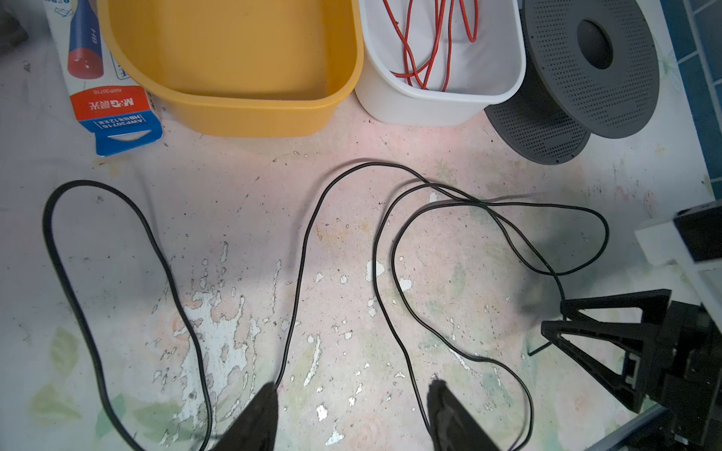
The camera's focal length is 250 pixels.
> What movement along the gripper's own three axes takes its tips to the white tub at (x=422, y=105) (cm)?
6.5 centimetres to the right / 9.1 centimetres up / 18.7 centimetres forward
